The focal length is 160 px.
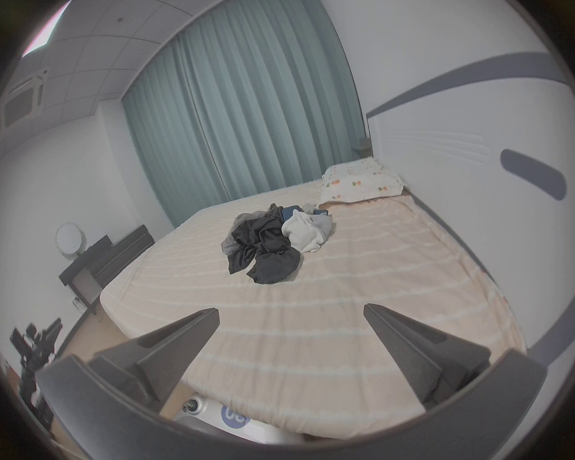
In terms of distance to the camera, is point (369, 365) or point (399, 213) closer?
point (369, 365)

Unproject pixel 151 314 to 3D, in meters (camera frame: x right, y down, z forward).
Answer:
(-0.531, 0.329, 0.453)

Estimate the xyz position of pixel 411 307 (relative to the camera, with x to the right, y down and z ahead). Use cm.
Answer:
(25.7, 16.0, 25.9)

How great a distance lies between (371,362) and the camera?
0.204m

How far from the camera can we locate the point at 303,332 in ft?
0.978

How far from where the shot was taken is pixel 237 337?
32.5cm

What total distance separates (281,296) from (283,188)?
116.1 centimetres

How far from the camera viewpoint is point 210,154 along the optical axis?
1.735 meters

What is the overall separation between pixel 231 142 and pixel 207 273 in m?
1.570

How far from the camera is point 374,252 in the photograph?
1.423 ft

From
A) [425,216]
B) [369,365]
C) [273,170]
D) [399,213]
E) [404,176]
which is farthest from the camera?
[273,170]

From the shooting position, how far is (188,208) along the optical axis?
227.4 cm

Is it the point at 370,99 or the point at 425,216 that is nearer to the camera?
the point at 425,216

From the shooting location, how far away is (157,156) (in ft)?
6.286

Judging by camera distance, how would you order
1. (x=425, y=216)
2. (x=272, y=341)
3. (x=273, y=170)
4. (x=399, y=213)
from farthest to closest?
(x=273, y=170) > (x=399, y=213) > (x=425, y=216) > (x=272, y=341)

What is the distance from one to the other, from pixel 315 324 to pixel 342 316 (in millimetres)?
60

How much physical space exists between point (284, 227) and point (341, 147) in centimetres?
137.0

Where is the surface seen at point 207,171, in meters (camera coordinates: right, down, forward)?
(-1.032, -0.755, 1.856)

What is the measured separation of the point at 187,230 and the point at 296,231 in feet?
3.701

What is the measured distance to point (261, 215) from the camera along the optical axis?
28.03 inches

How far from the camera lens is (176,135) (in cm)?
167.1

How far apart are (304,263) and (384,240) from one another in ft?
0.873

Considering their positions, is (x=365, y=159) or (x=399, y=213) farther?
(x=365, y=159)
